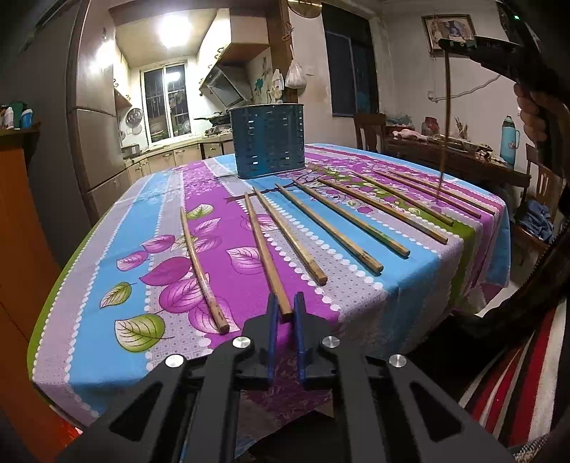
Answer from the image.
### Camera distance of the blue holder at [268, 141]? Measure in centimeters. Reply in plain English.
From where the picture was taken, the blue holder at [268, 141] is about 38.6cm away.

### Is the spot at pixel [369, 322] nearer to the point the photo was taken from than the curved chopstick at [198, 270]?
Yep

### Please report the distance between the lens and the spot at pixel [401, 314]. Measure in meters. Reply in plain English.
The estimated depth of the spot at pixel [401, 314] from the camera is 0.151m.

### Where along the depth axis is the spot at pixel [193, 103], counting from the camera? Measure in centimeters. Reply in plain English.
Relative to the camera, the spot at pixel [193, 103] sits at a depth of 281.8cm.

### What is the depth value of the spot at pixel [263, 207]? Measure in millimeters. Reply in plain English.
The camera is separated from the spot at pixel [263, 207] by 275mm.

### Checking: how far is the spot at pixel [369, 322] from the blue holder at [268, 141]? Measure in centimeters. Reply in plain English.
Taking depth into account, the spot at pixel [369, 322] and the blue holder at [268, 141] are 36.4cm apart.

